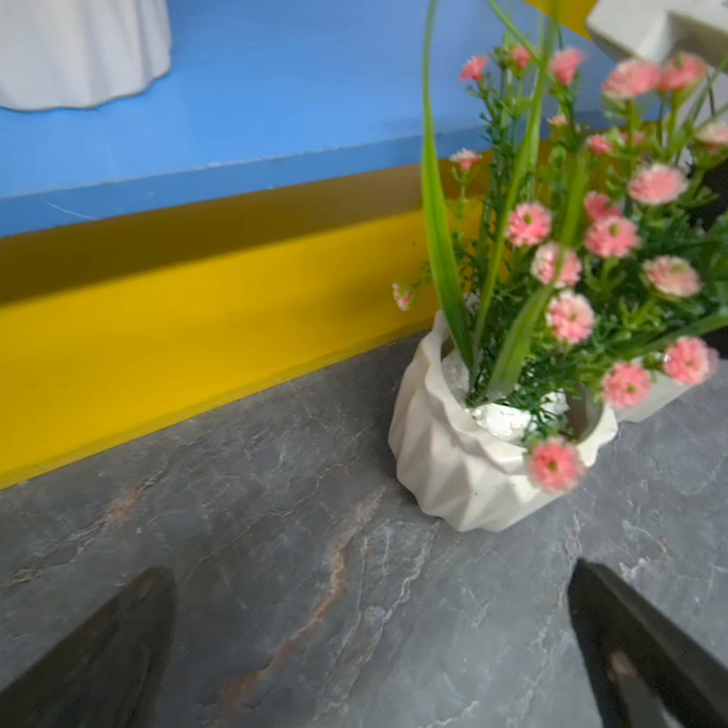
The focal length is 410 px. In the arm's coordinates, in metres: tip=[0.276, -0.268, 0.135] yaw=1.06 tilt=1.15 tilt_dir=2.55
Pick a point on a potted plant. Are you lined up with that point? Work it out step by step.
Potted plant: at (581, 274)
Spot straight below the gripper: (322, 649)
Error right in the picture ≈ 0.051 m
Error up in the picture ≈ 0.064 m
Picture right, in the arm's axes = (cos(yaw), sin(yaw)) = (cos(1.06), sin(1.06)) = (0.489, 0.872)
Picture up, in the arm's axes = (-sin(yaw), cos(yaw)) = (-0.872, 0.489)
Move = error right · picture right + error up · picture up = 0.051 · (0.489, 0.872) + 0.064 · (-0.872, 0.489) = (-0.031, 0.076) m
Target = tip + move = (0.276, -0.268) + (-0.031, 0.076) = (0.245, -0.192) m
Distance to move = √((-0.031)² + 0.076²) = 0.082 m
Lined up (within 0.02 m)? 0.082 ≥ 0.02, so no
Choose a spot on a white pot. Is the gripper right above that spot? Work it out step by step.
White pot: at (464, 471)
Spot straight below the gripper: (322, 649)
Error right in the picture ≈ 0.050 m
Error up in the picture ≈ 0.053 m
Picture right, in the arm's axes = (cos(yaw), sin(yaw)) = (cos(1.06), sin(1.06)) = (0.489, 0.872)
Picture up, in the arm's axes = (-sin(yaw), cos(yaw)) = (-0.872, 0.489)
Move = error right · picture right + error up · picture up = 0.050 · (0.489, 0.872) + 0.053 · (-0.872, 0.489) = (-0.022, 0.070) m
Target = tip + move = (0.276, -0.268) + (-0.022, 0.070) = (0.254, -0.198) m
Distance to move = √((-0.022)² + 0.070²) = 0.073 m
Lined up (within 0.02 m)? 0.073 ≥ 0.02, so no
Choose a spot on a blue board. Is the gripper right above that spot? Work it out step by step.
Blue board: at (286, 99)
Spot straight below the gripper: (322, 649)
Error right in the picture ≈ -0.039 m
Error up in the picture ≈ 0.167 m
Picture right, in the arm's axes = (cos(yaw), sin(yaw)) = (cos(1.06), sin(1.06)) = (0.489, 0.872)
Picture up, in the arm's axes = (-sin(yaw), cos(yaw)) = (-0.872, 0.489)
Move = error right · picture right + error up · picture up = -0.039 · (0.489, 0.872) + 0.167 · (-0.872, 0.489) = (-0.165, 0.048) m
Target = tip + move = (0.276, -0.268) + (-0.165, 0.048) = (0.111, -0.220) m
Distance to move = √((-0.165)² + 0.048²) = 0.172 m
Lined up (within 0.02 m)? 0.172 ≥ 0.02, so no
